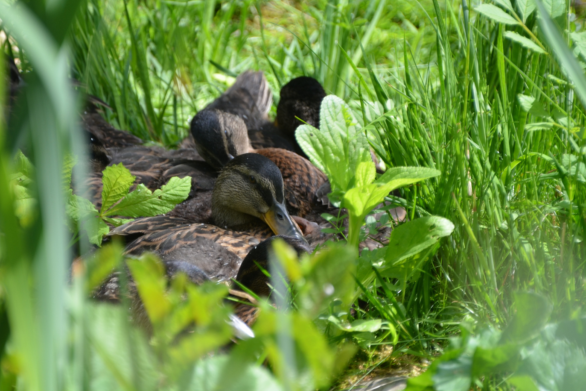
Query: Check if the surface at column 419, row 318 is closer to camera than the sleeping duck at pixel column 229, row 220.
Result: Yes.
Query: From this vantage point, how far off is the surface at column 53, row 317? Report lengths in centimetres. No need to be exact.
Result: 43 centimetres.
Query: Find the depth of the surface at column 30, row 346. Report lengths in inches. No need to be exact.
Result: 17 inches.
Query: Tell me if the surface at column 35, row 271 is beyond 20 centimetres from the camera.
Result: Yes.
